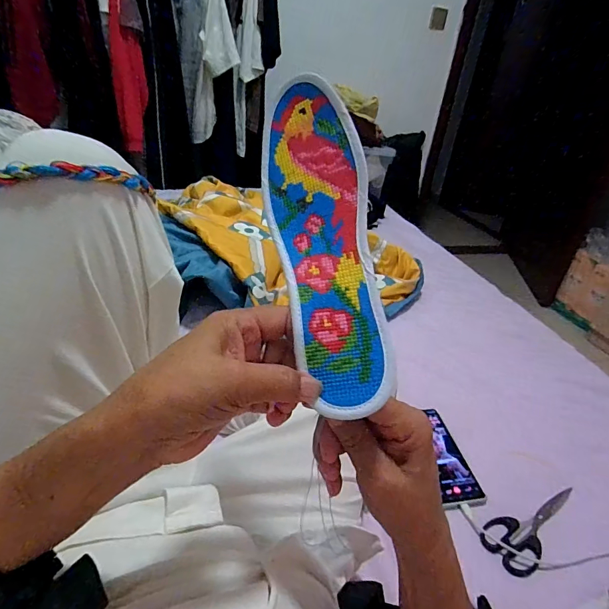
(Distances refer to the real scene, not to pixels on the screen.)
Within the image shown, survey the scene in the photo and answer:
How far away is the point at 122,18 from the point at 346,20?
126.0cm

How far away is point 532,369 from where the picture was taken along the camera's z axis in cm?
81.3

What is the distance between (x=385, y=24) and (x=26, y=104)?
178.9 centimetres

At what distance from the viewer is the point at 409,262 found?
1006 millimetres

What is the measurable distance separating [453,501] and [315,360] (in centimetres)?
43.0

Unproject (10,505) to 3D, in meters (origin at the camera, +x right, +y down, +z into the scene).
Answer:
(-0.144, 0.098, 0.192)

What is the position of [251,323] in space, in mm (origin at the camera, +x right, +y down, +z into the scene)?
(-32, 11, 238)

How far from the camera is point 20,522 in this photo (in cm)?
19.5

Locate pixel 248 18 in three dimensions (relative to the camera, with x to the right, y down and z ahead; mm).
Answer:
(-218, -1110, 1529)

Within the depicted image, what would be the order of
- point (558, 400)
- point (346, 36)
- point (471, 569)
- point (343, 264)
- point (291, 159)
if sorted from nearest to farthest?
point (343, 264) < point (291, 159) < point (471, 569) < point (558, 400) < point (346, 36)

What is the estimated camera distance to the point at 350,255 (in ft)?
0.864

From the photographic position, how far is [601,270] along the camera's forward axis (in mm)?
2041

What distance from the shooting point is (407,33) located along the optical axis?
213.4 centimetres

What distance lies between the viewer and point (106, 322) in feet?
1.025

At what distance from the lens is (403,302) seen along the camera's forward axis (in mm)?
929

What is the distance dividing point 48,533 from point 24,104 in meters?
1.795

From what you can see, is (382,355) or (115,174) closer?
(382,355)

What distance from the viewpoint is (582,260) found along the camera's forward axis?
215.2 cm

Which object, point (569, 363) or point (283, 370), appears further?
point (569, 363)

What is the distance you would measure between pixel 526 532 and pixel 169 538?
45.8 centimetres

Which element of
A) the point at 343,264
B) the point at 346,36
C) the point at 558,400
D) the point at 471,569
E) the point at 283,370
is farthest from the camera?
the point at 346,36

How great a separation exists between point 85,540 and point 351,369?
235 millimetres

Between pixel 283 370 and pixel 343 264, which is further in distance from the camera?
pixel 343 264
